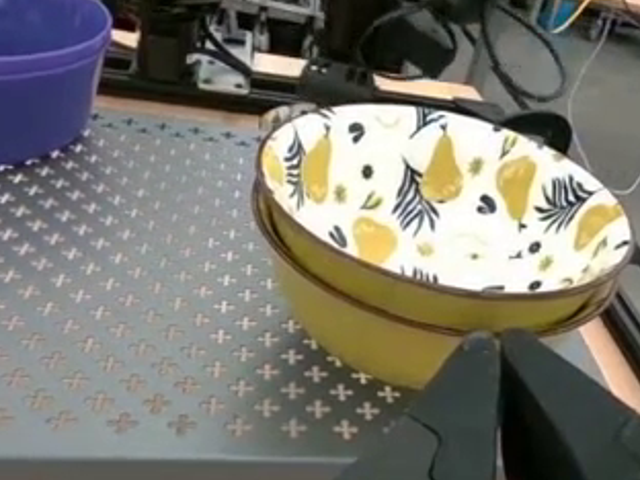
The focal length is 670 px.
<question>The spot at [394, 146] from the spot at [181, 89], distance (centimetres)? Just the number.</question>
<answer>47.0</answer>
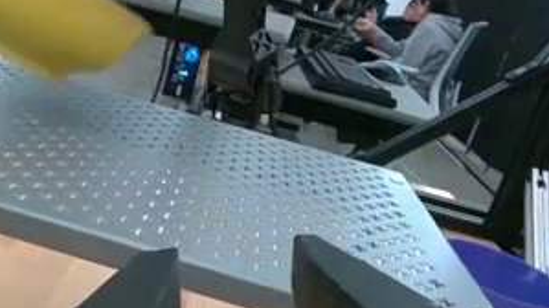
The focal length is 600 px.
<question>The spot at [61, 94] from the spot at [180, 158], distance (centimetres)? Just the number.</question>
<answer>10.9</answer>
